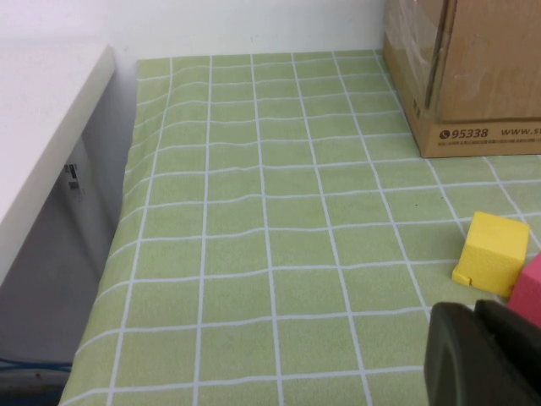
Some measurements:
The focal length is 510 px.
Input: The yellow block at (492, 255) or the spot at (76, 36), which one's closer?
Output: The yellow block at (492, 255)
